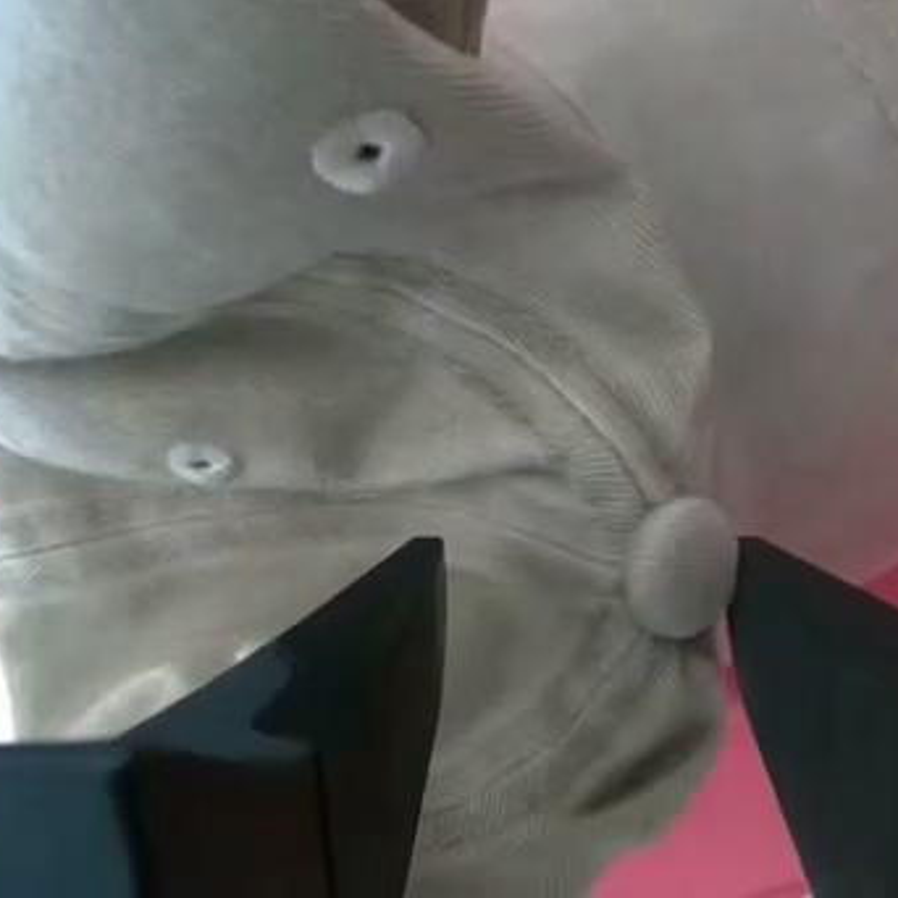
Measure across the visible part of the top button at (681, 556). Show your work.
Real size ≈ 1.7 cm
Opposite edges: (673, 639), (688, 498)
Size in pixels = sqrt((688 - 673)^2 + (639 - 498)^2) = 142 px
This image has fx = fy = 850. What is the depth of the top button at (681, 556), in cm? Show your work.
Depth = focal length * real size / size in pixels = 850 * 1.7 / 142 = 10.2 cm
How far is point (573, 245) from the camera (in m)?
0.093
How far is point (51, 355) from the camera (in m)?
0.099
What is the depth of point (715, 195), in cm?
12.2
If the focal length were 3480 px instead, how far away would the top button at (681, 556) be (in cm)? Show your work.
Depth = focal length * real size / size in pixels = 3480 * 1.7 / 142 = 41.7 cm
